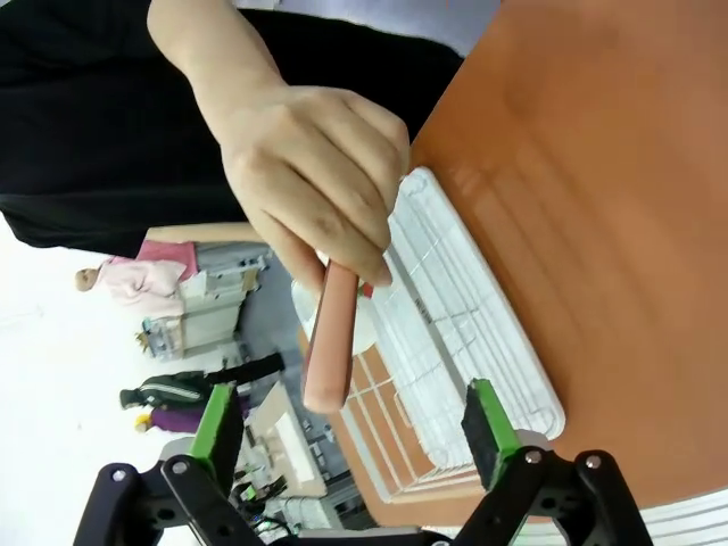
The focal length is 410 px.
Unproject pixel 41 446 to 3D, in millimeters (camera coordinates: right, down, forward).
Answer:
(-3179, 1618, 2952)

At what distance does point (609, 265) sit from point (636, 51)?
22.6 cm

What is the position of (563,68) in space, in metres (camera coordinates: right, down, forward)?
(0.216, -0.232, 0.377)

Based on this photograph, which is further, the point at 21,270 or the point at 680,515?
the point at 21,270

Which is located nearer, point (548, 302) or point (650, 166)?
point (650, 166)

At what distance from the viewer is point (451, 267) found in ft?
2.00

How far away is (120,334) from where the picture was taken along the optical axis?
399.5 centimetres

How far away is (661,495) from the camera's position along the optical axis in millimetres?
346

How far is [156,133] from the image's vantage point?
0.53 metres

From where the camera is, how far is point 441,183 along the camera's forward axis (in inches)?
23.30

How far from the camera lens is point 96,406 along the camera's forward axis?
346.6cm

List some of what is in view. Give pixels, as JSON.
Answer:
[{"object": "pink handle", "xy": [331, 342]}]

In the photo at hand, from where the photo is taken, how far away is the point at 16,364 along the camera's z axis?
10.450ft

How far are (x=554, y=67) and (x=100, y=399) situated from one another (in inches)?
177.66

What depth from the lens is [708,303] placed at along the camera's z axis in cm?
29.5

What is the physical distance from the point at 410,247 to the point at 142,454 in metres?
3.99

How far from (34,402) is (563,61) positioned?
15.536 feet

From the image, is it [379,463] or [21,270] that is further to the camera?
[21,270]
